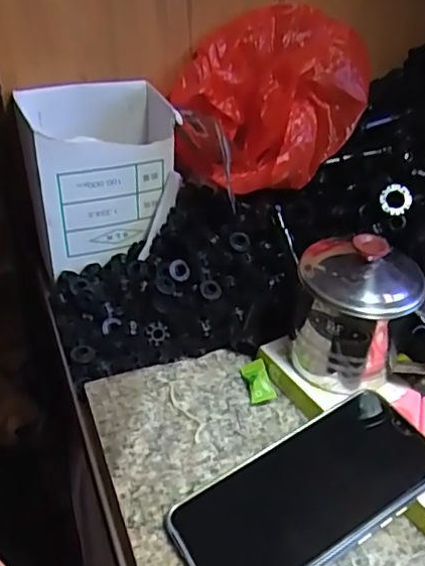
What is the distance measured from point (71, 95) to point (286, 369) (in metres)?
0.304

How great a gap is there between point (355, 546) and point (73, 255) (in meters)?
0.333

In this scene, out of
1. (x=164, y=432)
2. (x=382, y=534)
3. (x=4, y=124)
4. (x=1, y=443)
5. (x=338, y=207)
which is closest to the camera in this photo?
(x=382, y=534)

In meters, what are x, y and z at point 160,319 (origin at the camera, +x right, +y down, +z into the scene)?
(-0.042, 0.030, 0.479)

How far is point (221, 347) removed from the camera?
1.524 ft

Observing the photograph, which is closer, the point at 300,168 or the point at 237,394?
the point at 237,394

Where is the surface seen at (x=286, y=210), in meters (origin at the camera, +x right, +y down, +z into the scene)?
(0.063, -0.061, 0.492)

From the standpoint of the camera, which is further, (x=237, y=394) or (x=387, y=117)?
(x=387, y=117)

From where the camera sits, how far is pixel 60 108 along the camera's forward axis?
52.3 cm

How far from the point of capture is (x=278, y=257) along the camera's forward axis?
480 mm

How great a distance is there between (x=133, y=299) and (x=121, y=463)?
0.167 m

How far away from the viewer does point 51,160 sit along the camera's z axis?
0.459 meters

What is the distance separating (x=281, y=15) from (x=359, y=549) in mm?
457

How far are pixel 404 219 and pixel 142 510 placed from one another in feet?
0.954

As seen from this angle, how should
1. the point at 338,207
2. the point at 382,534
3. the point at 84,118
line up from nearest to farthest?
the point at 382,534 → the point at 338,207 → the point at 84,118

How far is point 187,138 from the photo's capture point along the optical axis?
0.561m

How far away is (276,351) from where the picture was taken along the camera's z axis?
0.434 meters

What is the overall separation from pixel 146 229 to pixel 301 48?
0.718 ft

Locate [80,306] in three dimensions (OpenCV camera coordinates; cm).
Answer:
(-10.9, 2.0, 48.7)

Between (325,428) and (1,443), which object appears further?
(1,443)

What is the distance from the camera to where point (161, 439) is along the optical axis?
387 millimetres

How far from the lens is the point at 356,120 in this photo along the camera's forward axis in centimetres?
52.7

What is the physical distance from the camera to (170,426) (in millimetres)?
398
